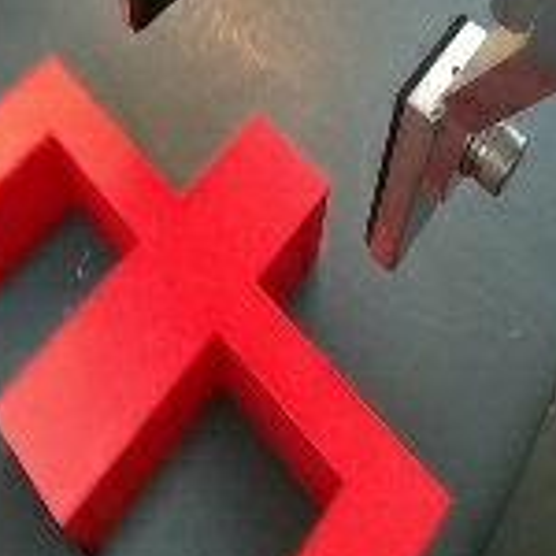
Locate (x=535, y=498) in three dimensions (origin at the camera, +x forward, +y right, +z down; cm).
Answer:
(15.9, 6.7, 4.3)

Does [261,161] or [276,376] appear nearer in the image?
[276,376]

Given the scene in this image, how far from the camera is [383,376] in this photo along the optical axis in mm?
183

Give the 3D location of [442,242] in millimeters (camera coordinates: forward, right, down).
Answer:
(201, 56, -9)

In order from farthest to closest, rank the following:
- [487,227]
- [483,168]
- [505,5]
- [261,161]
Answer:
[487,227] → [261,161] → [483,168] → [505,5]

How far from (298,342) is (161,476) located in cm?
5.1

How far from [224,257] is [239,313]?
13mm

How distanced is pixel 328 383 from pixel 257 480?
0.035m

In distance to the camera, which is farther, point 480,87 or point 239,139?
point 239,139

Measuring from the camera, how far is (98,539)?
158mm

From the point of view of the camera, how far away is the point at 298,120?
0.715ft

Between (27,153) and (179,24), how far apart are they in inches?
3.48

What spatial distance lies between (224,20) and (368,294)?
10.8cm

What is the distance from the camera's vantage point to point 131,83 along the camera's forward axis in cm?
22.1

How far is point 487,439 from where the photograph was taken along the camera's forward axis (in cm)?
17.8

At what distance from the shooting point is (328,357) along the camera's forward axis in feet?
0.605

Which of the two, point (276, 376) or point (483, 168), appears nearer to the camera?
point (483, 168)

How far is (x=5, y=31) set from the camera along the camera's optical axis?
229 mm

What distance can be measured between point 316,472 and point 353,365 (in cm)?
3.7

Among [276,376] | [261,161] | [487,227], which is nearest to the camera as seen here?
[276,376]

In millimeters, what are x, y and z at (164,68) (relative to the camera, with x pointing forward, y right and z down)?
(225, -45, -63)

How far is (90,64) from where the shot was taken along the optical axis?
0.224m

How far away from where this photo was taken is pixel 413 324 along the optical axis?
19.0 centimetres
